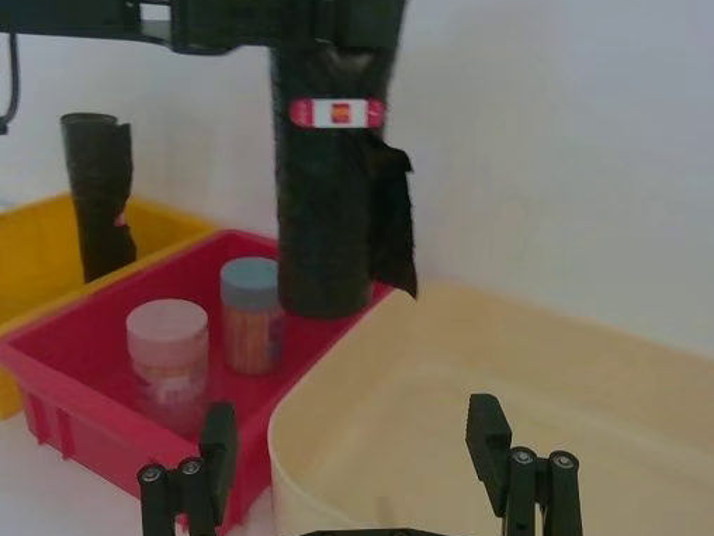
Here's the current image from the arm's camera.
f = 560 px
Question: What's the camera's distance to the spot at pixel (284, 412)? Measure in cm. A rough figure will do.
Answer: 28 centimeters.

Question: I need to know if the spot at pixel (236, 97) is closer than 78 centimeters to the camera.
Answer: Yes.

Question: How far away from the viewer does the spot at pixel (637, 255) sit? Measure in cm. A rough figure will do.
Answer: 36 centimeters.

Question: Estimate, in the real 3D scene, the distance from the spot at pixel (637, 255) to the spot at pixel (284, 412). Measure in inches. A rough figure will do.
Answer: 9 inches.

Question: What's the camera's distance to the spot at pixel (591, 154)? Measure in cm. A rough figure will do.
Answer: 34 centimeters.

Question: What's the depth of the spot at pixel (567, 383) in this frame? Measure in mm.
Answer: 400 millimeters.

